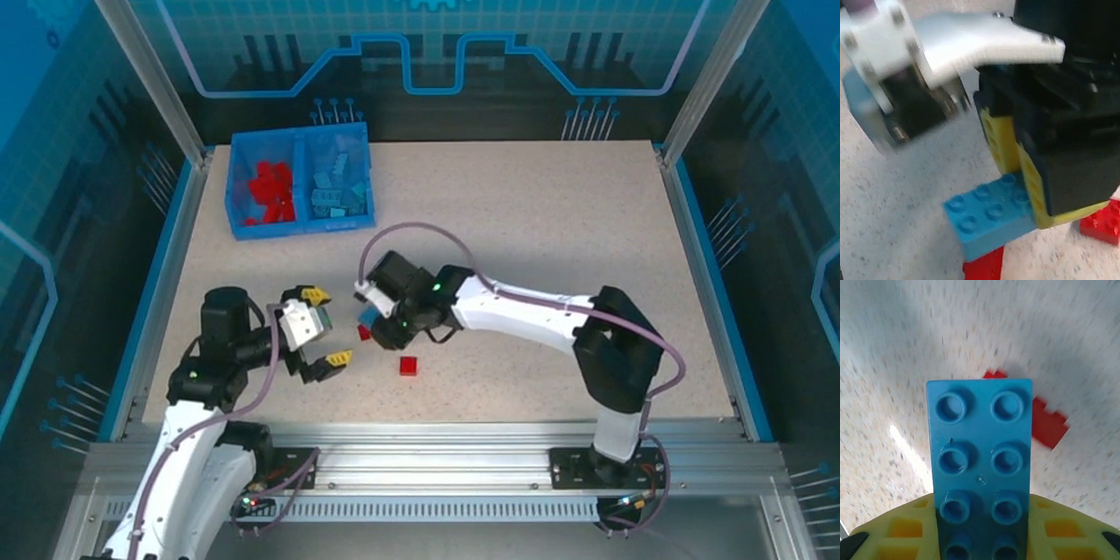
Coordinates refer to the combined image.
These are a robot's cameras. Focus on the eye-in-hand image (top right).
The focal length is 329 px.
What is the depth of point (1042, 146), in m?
0.133
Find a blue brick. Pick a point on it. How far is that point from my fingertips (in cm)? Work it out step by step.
Where the fingertips would meet: at (996, 273), depth ≈ 9.3 cm
Blue brick: at (987, 215), depth ≈ 17.6 cm
Ahead = object depth − fingertip depth = 17.6 − 9.3 = 8.3 cm
Right of the fingertips ≈ -0.4 cm
Down from the fingertips ≈ 0.0 cm
Straight-line distance = √(ahead² + right² + down²) = √(8.3² + (-0.4)² + 0.0²) = 8.3 cm
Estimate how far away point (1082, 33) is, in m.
0.123
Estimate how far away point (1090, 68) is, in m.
0.120
